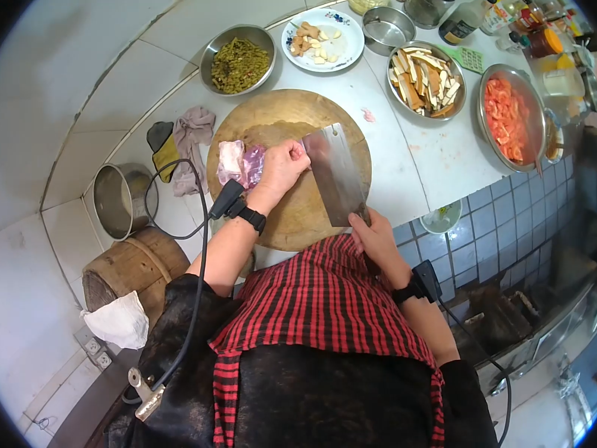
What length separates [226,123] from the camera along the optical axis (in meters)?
0.474

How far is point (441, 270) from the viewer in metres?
1.386

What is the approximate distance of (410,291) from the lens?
34.7cm

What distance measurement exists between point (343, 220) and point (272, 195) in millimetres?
151

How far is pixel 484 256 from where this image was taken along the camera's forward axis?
126.4 cm

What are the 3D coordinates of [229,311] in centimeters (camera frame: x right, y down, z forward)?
(-8.9, 11.2, 27.1)

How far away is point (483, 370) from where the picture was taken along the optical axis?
2.710 feet

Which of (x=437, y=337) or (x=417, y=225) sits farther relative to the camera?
(x=417, y=225)

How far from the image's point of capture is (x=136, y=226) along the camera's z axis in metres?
0.541

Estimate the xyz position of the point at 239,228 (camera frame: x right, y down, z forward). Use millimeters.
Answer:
(-94, 8, 357)

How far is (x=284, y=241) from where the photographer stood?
53.0 centimetres

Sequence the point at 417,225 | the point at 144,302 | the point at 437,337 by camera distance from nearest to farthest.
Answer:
the point at 437,337 → the point at 144,302 → the point at 417,225

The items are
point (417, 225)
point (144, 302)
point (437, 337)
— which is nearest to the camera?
point (437, 337)

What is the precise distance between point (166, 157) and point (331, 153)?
467 millimetres

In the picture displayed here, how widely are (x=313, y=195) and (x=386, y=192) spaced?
185 millimetres

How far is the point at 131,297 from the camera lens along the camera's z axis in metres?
0.418

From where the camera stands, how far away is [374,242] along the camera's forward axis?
0.384 m

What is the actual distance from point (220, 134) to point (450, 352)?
650 millimetres

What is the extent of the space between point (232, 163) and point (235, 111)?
126 millimetres

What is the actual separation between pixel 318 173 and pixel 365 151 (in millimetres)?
109

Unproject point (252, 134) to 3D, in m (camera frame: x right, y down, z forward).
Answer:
(-0.103, -0.197, 0.474)

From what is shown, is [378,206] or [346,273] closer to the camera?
[346,273]

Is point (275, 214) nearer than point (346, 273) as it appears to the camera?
No
